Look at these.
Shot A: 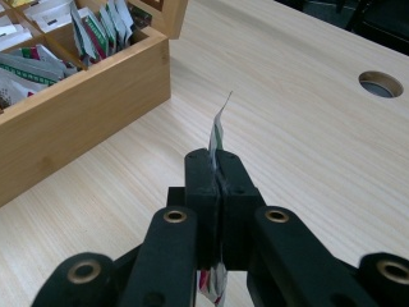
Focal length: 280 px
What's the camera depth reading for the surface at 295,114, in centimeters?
30.8 centimetres
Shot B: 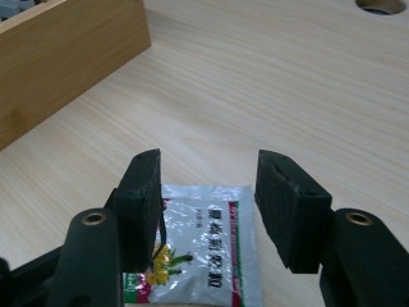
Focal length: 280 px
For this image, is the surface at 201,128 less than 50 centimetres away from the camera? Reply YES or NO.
YES
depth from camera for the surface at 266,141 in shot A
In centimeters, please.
28.3 centimetres
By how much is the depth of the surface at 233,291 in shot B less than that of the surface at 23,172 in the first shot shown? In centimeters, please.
7.3 centimetres
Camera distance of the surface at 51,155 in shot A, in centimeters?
22.8 centimetres
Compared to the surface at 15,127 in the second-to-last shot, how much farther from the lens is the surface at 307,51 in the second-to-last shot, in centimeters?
19.4 centimetres
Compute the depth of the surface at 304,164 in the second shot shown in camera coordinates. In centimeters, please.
19.3 centimetres
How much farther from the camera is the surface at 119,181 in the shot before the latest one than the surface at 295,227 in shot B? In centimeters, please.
17.1 centimetres
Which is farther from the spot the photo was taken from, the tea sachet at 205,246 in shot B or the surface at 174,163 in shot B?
the surface at 174,163 in shot B
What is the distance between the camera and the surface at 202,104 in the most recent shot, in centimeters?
22.9 centimetres
